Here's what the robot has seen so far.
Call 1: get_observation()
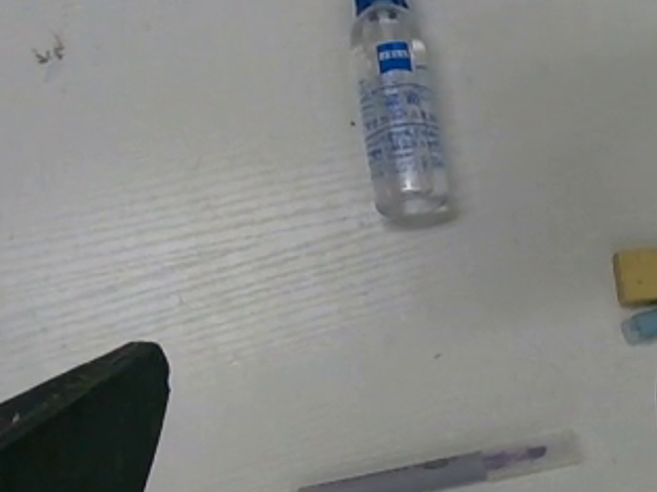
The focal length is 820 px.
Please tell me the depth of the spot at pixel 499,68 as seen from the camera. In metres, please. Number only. 0.37
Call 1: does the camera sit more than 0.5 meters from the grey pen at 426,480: No.
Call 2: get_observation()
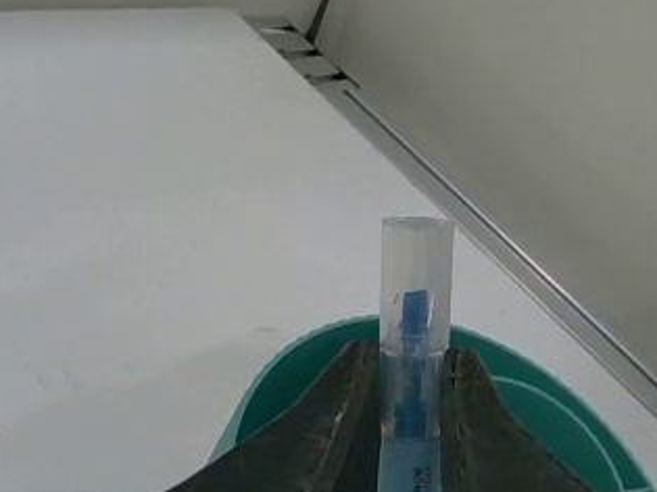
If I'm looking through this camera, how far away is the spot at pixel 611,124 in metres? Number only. 0.54
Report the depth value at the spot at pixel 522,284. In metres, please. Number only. 0.48
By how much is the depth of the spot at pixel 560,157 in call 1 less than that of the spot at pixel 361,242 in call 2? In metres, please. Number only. 0.09
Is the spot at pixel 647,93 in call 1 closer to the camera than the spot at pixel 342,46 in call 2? Yes.
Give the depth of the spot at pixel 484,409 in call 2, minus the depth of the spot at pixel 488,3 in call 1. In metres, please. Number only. -0.27
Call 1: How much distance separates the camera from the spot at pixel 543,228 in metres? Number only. 0.35
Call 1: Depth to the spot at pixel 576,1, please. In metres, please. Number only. 0.37
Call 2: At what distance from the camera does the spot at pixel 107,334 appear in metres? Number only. 0.34
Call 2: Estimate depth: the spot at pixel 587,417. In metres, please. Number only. 0.26
